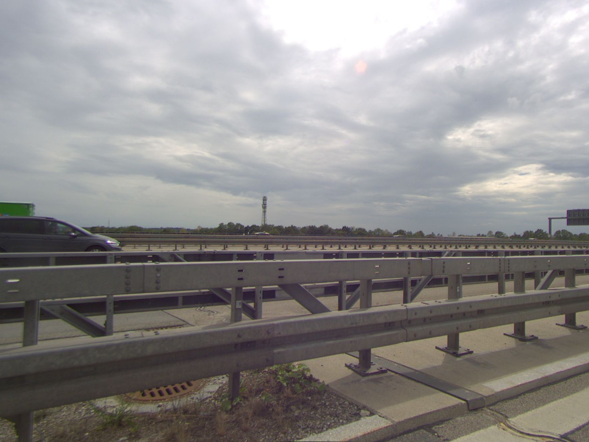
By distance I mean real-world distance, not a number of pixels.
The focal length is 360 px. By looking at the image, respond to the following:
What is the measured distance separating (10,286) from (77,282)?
50.0 inches

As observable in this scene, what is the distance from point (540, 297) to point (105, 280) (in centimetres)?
929

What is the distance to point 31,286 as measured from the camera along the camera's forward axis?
333 inches

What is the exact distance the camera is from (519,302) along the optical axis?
13.6ft

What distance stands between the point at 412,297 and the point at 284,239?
15112 mm

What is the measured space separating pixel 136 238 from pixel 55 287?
1100cm

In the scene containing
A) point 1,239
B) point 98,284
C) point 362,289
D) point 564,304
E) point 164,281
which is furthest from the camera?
point 1,239

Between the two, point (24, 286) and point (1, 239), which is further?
point (1, 239)

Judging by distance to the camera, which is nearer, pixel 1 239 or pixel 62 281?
pixel 62 281

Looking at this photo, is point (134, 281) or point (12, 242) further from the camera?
point (12, 242)

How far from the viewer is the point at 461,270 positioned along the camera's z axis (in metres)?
3.89

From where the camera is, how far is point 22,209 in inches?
1407

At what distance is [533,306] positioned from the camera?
13.7 feet

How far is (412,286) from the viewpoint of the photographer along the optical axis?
20.3 ft

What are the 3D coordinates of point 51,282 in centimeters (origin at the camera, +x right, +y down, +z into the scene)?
(-565, 139, 884)

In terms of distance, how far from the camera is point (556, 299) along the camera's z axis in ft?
14.8

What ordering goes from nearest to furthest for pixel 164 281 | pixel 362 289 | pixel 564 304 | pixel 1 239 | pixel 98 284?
pixel 564 304, pixel 362 289, pixel 98 284, pixel 164 281, pixel 1 239

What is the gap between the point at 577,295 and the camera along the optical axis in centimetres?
480

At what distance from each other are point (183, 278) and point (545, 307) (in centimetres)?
842

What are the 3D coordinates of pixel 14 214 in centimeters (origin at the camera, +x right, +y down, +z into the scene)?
(-2596, -54, 3546)

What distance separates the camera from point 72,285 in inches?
337

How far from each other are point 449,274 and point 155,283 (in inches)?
290

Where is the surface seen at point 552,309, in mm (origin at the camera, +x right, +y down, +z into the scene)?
(3270, 1080, 4381)
